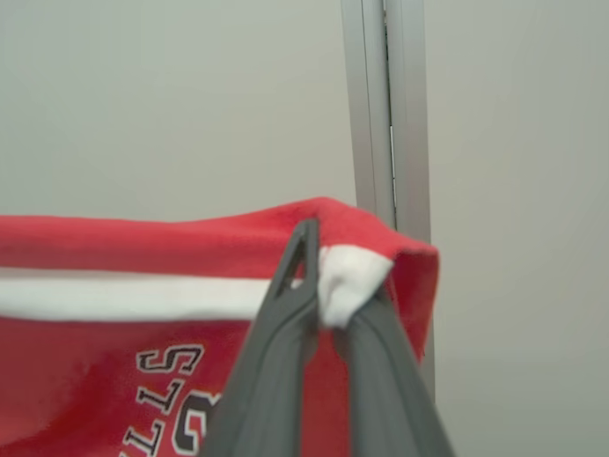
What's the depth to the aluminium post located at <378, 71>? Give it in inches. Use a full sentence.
Relative to the camera, the aluminium post located at <378, 71> sits at a depth of 15.4 in.
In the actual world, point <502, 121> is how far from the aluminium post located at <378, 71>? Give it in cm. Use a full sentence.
The actual distance between point <502, 121> and the aluminium post located at <378, 71> is close to 11.9 cm.
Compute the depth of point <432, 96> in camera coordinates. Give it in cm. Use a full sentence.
Point <432, 96> appears at a camera distance of 37.6 cm.
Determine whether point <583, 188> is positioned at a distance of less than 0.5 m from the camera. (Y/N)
Y.
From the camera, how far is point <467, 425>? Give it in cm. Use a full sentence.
The range from the camera to point <467, 425> is 45.7 cm.
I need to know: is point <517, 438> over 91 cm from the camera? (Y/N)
N.
